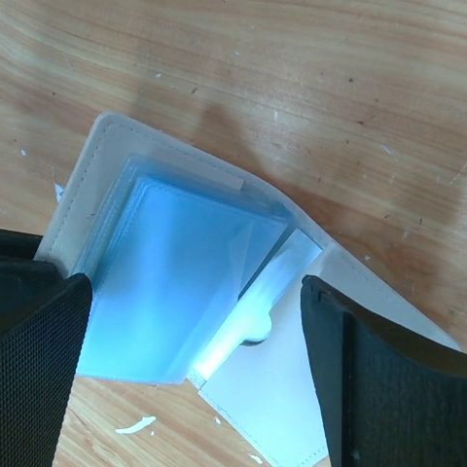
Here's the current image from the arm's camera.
Query: Along the approach axis only, how far from the fingertips to the pale-beige bifold card holder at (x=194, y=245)?
Result: 8 millimeters
